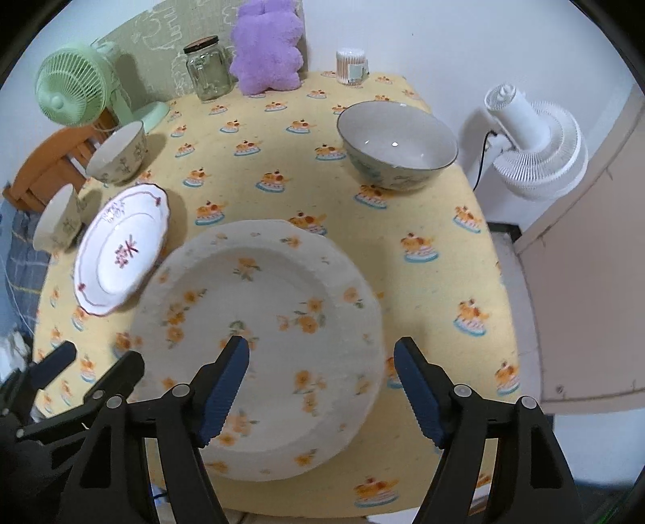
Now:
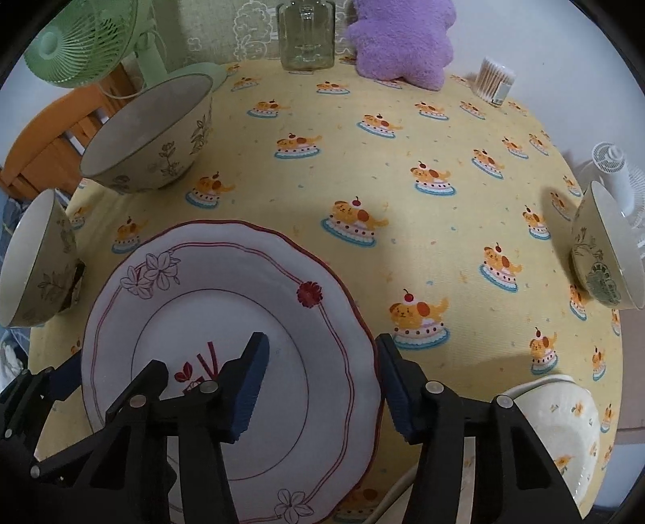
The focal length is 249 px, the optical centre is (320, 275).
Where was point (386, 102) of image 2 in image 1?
[245, 110]
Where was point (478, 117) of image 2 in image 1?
[319, 98]
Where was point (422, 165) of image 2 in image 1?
[245, 142]
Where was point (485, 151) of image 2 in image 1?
[303, 120]
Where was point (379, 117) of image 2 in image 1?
[235, 121]
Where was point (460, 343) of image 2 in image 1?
[230, 220]
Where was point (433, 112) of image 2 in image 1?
[276, 107]
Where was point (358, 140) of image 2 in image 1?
[216, 138]
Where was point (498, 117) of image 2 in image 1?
[346, 92]
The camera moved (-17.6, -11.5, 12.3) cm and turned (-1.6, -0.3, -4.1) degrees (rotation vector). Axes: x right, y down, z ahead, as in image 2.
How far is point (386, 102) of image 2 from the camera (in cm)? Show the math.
Same point in image 1: (245, 110)
Lens distortion: too large to triangulate
Estimated depth ≈ 21.5 cm
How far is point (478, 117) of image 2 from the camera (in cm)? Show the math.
Same point in image 1: (319, 98)
Lens distortion: too large to triangulate
Estimated depth ≈ 21.8 cm
